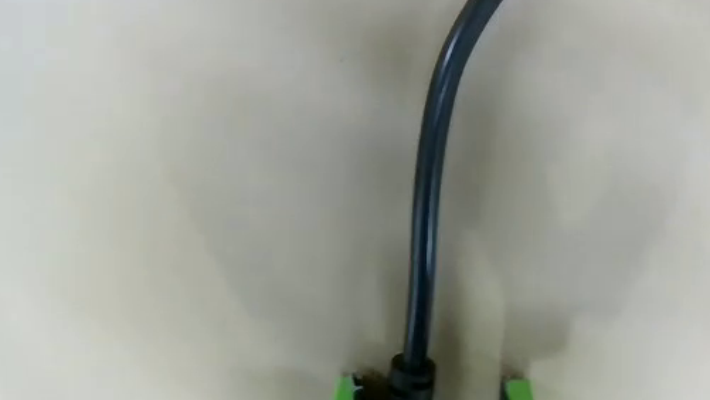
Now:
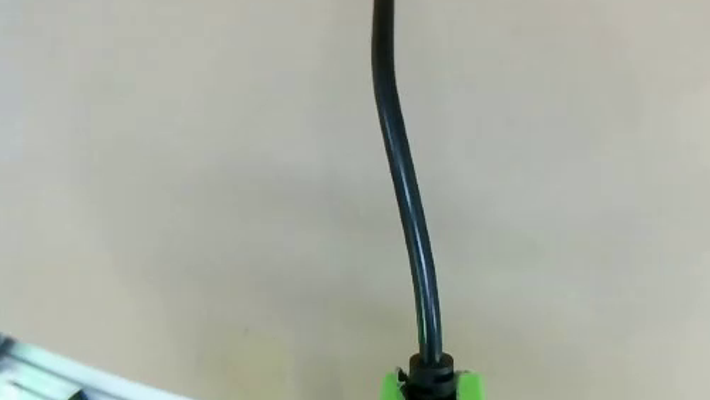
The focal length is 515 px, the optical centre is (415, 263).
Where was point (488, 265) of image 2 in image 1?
out of view
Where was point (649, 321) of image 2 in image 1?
out of view
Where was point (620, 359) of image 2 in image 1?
out of view
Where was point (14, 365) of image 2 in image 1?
out of view
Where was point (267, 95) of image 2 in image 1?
out of view
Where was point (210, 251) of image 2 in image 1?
out of view
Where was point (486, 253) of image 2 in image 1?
out of view
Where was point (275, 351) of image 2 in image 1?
out of view
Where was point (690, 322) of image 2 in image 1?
out of view
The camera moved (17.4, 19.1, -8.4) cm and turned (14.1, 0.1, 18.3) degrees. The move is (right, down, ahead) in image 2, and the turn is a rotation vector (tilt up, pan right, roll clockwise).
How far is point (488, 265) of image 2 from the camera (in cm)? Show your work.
Same point in image 1: out of view, so can't triangulate
Estimated depth ~ 24.6 cm
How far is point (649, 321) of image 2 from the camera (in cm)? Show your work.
Same point in image 1: out of view, so can't triangulate
Estimated depth ~ 25.3 cm
